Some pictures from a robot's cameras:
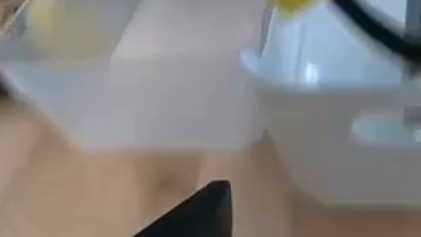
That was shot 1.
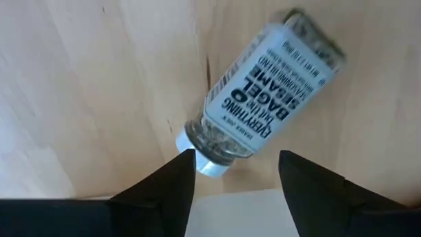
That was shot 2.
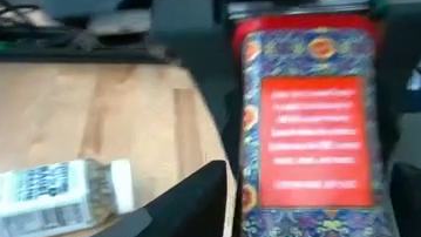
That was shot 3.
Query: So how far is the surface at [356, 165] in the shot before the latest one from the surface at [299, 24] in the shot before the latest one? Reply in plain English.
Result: Straight line: 14.4 centimetres.
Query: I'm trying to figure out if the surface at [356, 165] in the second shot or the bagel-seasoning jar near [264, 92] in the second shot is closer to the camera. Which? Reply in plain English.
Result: I'd say the bagel-seasoning jar near [264, 92] in the second shot.
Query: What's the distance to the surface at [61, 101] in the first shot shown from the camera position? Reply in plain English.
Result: The surface at [61, 101] in the first shot shown sits about 23.4 centimetres away.
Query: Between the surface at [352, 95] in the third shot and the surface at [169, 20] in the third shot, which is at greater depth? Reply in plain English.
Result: The surface at [169, 20] in the third shot is more distant.
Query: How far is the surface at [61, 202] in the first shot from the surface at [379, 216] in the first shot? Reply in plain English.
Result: It's about 15.3 centimetres.
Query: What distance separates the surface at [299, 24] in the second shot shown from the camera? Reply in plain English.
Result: Depth: 11.6 centimetres.
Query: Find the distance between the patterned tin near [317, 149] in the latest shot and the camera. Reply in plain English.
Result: Approximately 10.4 centimetres.
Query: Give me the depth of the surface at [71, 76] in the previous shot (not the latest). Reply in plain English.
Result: Looks like 16.8 centimetres.
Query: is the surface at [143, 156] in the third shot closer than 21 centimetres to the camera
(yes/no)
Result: no
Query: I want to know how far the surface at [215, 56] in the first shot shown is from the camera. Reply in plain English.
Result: Looks like 19.3 centimetres.
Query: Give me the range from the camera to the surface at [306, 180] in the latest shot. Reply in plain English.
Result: Its depth is about 10.1 centimetres.
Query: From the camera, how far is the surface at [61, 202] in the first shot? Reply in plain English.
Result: It's roughly 25.2 centimetres from the lens.
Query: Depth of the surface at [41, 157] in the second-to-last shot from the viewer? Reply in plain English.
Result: The depth is 19.8 centimetres.
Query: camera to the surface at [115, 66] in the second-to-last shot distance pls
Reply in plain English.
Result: Maybe 16.4 centimetres.
